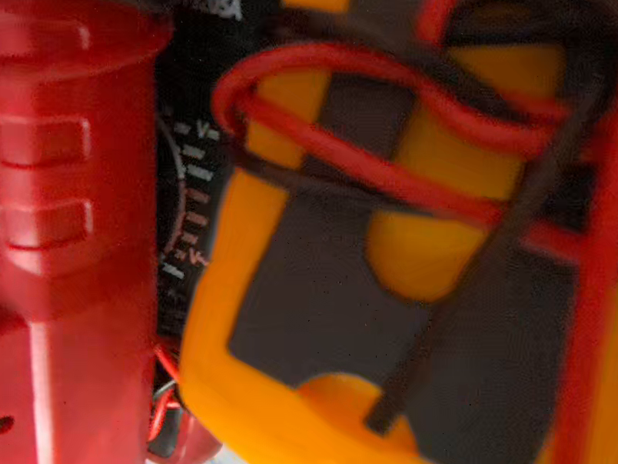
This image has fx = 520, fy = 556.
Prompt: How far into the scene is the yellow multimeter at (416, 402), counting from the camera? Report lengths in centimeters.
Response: about 6.9 centimeters

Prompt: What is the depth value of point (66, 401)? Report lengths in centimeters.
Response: about 9.6 centimeters

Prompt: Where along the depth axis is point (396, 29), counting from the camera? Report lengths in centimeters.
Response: about 6.9 centimeters

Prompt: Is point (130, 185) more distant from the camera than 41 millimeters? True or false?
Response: true

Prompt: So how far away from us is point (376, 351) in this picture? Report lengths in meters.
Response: about 0.071 meters

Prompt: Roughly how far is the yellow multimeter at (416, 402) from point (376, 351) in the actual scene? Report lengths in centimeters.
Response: about 0.8 centimeters

